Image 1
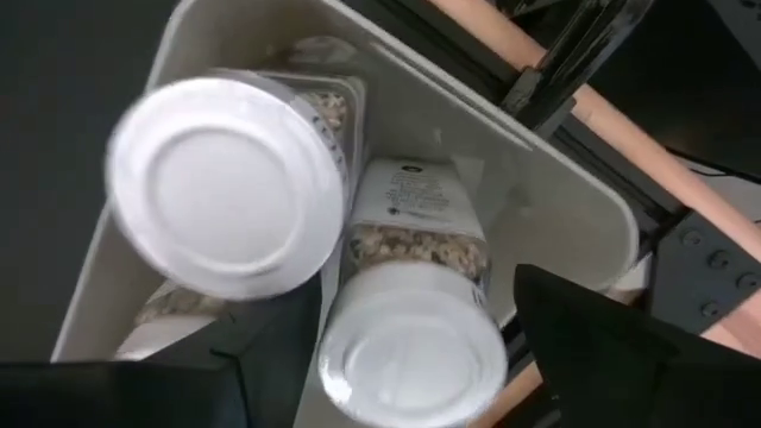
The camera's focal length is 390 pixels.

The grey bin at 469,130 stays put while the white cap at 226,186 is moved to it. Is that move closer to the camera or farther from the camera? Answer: farther
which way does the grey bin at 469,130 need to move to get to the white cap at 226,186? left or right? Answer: left
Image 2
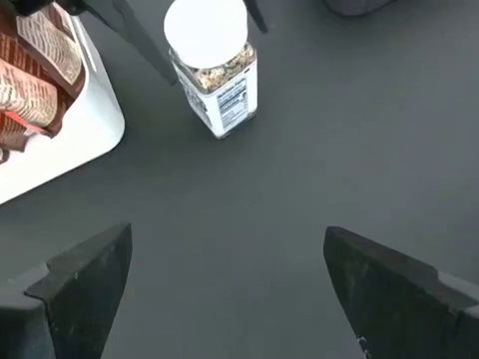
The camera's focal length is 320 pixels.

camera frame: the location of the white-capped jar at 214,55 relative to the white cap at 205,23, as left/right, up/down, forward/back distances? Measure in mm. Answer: right 5; down 17; back 0
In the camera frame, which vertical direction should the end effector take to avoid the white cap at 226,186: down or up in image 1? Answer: down
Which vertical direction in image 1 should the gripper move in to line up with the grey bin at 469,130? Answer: up
